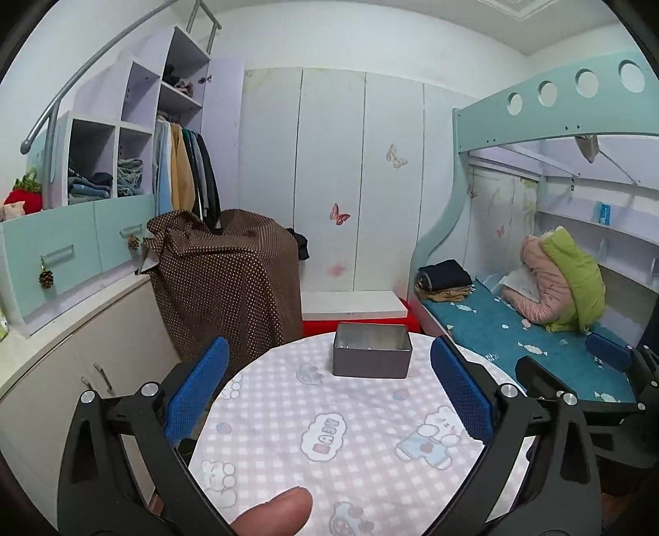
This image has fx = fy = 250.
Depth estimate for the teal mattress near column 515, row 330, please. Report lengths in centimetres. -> About 101.7 centimetres.
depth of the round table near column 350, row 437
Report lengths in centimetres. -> About 30.5 centimetres.
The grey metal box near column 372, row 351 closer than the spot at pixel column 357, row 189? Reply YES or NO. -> YES.
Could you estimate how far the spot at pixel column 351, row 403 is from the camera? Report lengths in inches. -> About 14.8 inches.
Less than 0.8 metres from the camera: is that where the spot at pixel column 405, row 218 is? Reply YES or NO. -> NO.
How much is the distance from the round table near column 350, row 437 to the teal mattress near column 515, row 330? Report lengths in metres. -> About 1.174 metres.
